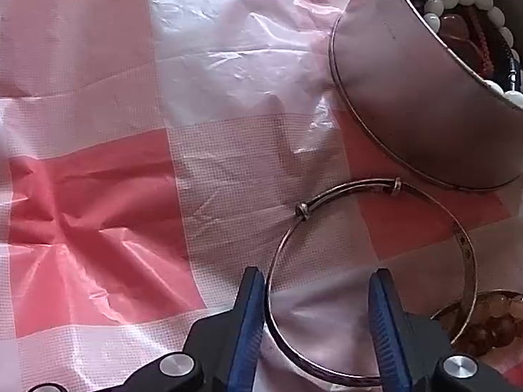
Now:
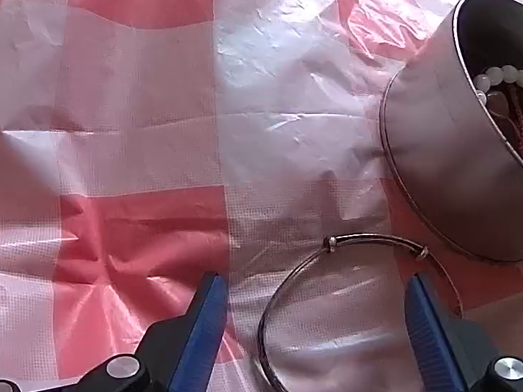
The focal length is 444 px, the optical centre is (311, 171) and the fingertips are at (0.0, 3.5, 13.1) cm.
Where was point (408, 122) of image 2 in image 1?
[355, 52]
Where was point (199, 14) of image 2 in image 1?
out of view
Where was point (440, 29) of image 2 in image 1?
out of view
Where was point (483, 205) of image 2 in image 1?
[448, 130]
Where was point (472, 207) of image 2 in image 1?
[437, 134]
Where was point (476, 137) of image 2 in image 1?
[424, 56]
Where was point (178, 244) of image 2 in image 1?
[128, 193]
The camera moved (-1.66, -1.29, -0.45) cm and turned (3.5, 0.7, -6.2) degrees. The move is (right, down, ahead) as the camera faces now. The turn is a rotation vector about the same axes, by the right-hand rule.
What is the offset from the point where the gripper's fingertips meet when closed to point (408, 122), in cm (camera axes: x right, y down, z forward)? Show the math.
Same point in image 1: (355, 52)
Lens distortion: small
Without the rotation = (355, 52) rotated by (-3.5, -0.7, 6.2) degrees = (360, 86)
Shift in x = 360 - 408 = -48 px
Pixels from centre = 360 - 311 = 49 px
Depth = (focal length * move right - pixels from centre * move ahead) / shift = (444 * (-1.66) - 49 * (-0.45)) / (-48) = (-737.04 - (-22.05)) / (-48) = -714.99 / (-48) = 14.9 cm
Right of the camera = (x - centre x) * depth / focal length = (408 - 311) * 14.9 / 444 = 3.3 cm
Down from the camera = (y - centre y) * depth / focal length = (122 - 171) * 14.9 / 444 = -1.6 cm
From the fingertips = (right, down, depth) - fingertips = (3.3, -1.6, 14.9) - (0.0, 3.5, 13.1) = (3.3, -5.1, 1.8) cm
Between the fingers? no
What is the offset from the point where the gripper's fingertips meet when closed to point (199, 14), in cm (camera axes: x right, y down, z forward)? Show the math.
Same point in image 1: out of view, so can't triangulate
Depth by eye: about 14.0 cm
Right of the camera: about -3.8 cm
Down from the camera: about -5.3 cm
From the fingertips = (right, down, depth) - fingertips = (-3.8, -5.3, 14.0) - (0.0, 3.5, 13.1) = (-3.8, -8.8, 0.9) cm
Between the fingers? no
